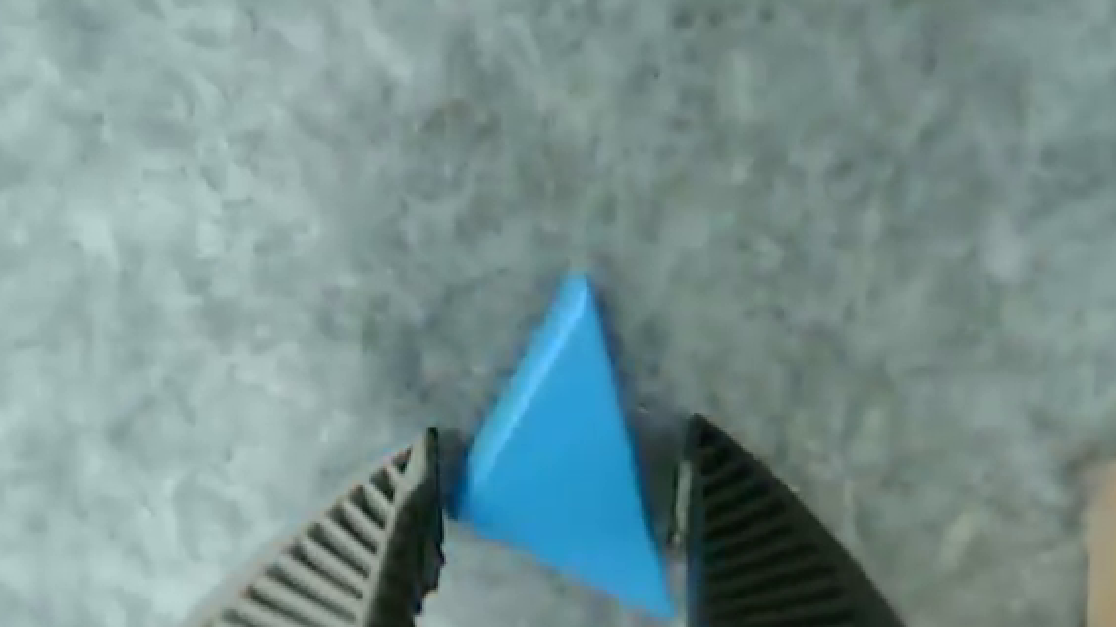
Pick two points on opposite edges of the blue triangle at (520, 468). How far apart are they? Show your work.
Real size ≈ 2.5 cm
Opposite edges: (452, 484), (633, 442)
Size in the image = √((633 - 452)² + (484 - 442)²) = 186 px
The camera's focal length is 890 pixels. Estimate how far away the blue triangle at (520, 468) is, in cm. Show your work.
Depth = focal length × real size / size in the image = 890 × 2.5 / 186 = 12.0 cm
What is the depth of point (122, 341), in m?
0.111
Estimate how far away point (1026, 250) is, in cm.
11.6
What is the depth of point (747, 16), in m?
0.105
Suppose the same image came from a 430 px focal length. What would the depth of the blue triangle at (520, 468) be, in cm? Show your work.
Depth = focal length × real size / size in the image = 430 × 2.5 / 186 = 5.8 cm
